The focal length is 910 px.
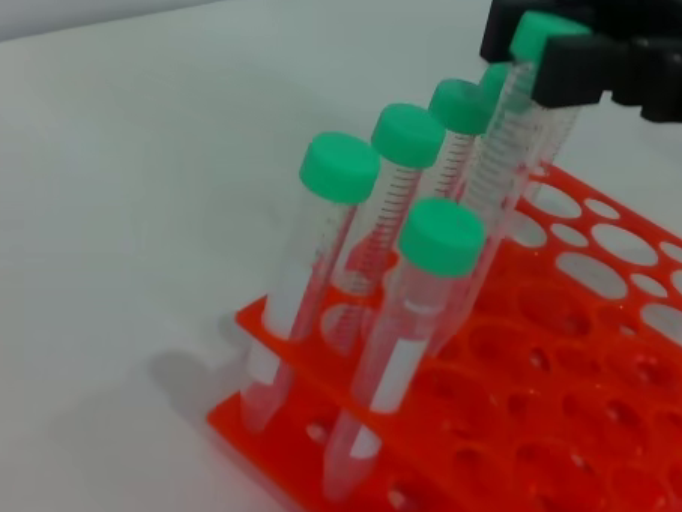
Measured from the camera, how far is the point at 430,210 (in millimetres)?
229

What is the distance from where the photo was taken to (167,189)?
0.397 meters

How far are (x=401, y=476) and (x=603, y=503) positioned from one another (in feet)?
0.200

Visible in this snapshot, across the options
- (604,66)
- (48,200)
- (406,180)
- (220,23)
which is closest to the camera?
(604,66)

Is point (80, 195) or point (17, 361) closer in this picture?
point (17, 361)

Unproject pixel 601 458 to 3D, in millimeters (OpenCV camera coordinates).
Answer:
(78, 61, 283)

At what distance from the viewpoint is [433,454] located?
0.820 ft

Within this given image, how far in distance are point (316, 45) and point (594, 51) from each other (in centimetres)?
34.4

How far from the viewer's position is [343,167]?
0.756 ft

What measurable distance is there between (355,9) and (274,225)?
0.932 ft

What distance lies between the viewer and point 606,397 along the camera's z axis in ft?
1.015

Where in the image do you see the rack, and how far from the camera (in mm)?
[613, 425], 301 mm

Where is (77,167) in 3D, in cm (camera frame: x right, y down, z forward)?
(-11.3, -3.8, 39.0)

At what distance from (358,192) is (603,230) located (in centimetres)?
22.7

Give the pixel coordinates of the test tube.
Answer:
[508,140]

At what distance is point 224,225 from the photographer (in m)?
0.389

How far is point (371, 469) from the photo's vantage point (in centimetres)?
27.9

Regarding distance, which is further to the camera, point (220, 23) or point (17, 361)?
point (220, 23)

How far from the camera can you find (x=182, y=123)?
1.454 feet
